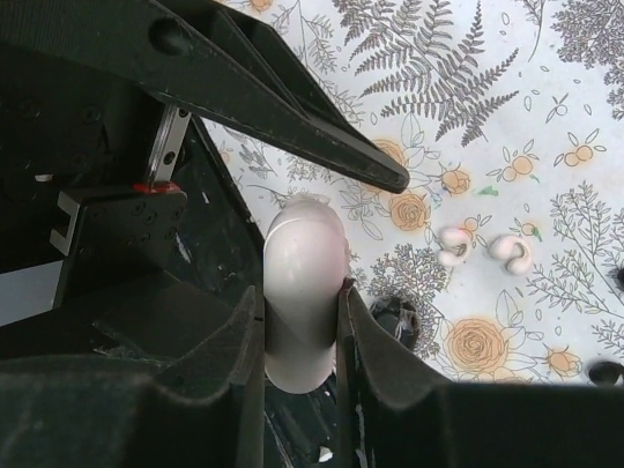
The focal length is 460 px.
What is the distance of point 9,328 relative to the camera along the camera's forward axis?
13.7 cm

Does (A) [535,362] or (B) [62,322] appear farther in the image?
(A) [535,362]

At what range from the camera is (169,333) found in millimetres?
159

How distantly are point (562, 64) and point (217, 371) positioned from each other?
0.309 metres

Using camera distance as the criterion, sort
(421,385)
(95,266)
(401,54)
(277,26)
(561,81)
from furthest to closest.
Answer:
(277,26) → (401,54) → (561,81) → (95,266) → (421,385)

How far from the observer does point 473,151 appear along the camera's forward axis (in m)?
0.316

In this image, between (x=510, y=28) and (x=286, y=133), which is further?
(x=510, y=28)

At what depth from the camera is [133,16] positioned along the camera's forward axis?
0.324 ft

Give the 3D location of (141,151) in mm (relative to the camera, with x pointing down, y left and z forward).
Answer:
(-31, 65, 172)

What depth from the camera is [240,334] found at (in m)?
0.099

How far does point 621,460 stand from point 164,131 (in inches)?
6.65

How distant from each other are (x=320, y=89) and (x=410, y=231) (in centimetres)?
19.8

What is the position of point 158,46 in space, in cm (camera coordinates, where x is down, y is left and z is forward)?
(-4.4, 3.6, 10.5)

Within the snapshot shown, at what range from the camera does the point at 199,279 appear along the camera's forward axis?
1.355 feet

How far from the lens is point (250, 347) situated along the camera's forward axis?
93 millimetres

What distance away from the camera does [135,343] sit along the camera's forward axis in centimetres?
14.7

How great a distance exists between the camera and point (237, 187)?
1.285ft

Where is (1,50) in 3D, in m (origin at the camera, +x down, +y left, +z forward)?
(-0.042, 0.072, 0.104)

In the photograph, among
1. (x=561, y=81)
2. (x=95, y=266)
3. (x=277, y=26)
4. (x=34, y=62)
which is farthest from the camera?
(x=277, y=26)

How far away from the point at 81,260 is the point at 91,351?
1.39 inches

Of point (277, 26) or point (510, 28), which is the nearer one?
point (510, 28)

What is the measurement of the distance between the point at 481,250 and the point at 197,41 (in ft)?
0.853

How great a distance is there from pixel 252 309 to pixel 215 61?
62mm
